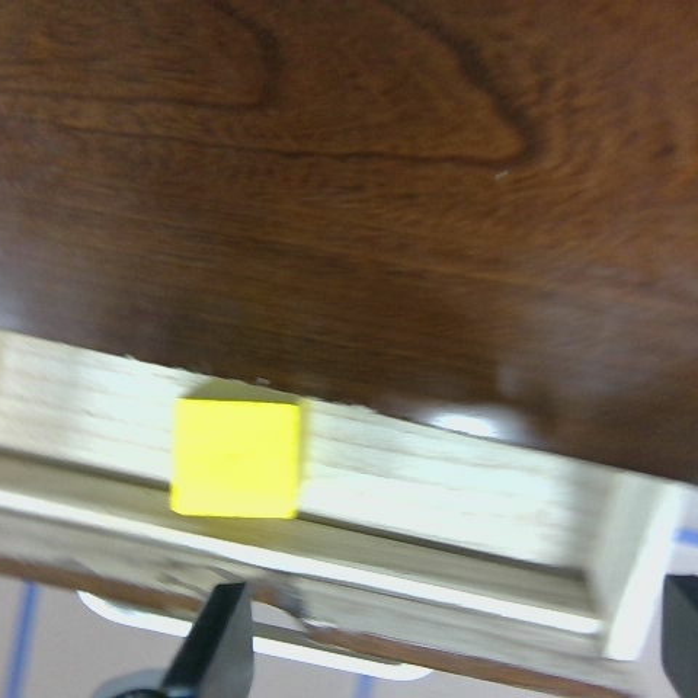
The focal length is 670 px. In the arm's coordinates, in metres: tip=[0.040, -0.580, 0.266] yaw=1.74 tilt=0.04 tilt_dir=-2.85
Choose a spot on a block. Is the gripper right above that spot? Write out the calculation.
Block: at (236, 458)
Where the gripper would land: (430, 445)
Gap right in the image ≈ -0.088 m
Gap up in the image ≈ 0.002 m
Image right, in the arm's axes = (cos(yaw), sin(yaw)) = (cos(1.74), sin(1.74)) = (-0.168, 0.986)
Image up, in the arm's axes = (-sin(yaw), cos(yaw)) = (-0.986, -0.168)
Move = gap right × image right + gap up × image up = -0.088 × (-0.168, 0.986) + 0.002 × (-0.986, -0.168) = (0.013, -0.087) m
Target = tip + move = (0.040, -0.580) + (0.013, -0.087) = (0.053, -0.667) m
Distance to move = √(0.013² + (-0.087)²) = 0.088 m
Lined up (within 0.02 m)? 0.088 ≥ 0.02, so no
